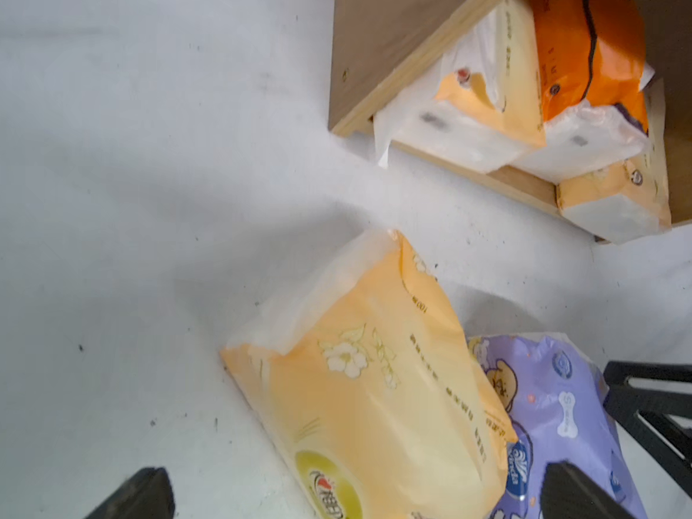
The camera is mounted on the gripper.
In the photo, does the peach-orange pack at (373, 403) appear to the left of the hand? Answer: no
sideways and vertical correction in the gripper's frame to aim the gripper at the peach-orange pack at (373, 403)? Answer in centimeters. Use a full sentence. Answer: The in-plane displacement from the gripper axis to the peach-orange pack at (373, 403) amounts to 1.2 centimeters right and 2.1 centimeters down.
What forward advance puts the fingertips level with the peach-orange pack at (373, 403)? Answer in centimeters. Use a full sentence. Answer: The approach depth from the fingertips to the peach-orange pack at (373, 403) is about 4.3 centimeters.
